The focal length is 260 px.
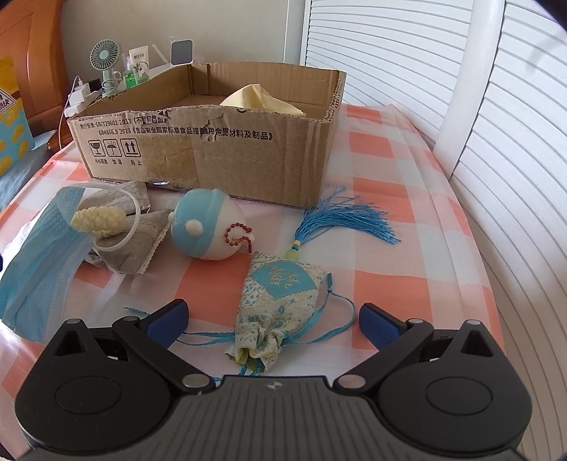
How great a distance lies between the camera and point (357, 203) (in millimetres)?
219

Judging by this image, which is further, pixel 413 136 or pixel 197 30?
pixel 197 30

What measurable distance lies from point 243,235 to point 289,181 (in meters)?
0.056

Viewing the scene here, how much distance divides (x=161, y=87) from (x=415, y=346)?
0.411m

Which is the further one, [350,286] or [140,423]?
[350,286]

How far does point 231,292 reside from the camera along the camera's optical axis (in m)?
0.162

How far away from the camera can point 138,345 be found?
70mm

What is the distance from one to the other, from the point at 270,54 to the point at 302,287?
1004 millimetres

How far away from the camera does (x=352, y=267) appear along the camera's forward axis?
6.93 inches

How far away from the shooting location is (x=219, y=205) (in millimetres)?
155

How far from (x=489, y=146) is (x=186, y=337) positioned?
14.65 inches

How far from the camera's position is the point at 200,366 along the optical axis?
0.422ft

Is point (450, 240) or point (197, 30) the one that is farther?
point (197, 30)

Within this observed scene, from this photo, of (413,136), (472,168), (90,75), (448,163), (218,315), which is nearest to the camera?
(218,315)

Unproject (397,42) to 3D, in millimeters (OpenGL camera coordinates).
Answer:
(240, 394, -363)

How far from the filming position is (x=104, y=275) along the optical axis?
164 mm

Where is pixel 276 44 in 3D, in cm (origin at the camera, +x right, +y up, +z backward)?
(0.8, 74.7, -79.2)

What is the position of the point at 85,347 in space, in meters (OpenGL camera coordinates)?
(-0.058, -0.032, -0.062)

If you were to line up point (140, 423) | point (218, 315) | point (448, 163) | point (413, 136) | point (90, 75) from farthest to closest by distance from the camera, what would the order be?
point (90, 75), point (413, 136), point (448, 163), point (218, 315), point (140, 423)

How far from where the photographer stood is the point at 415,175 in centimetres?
25.9

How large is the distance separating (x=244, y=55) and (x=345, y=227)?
3.063 ft

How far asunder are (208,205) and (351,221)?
0.111 meters

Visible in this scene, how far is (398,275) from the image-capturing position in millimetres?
170
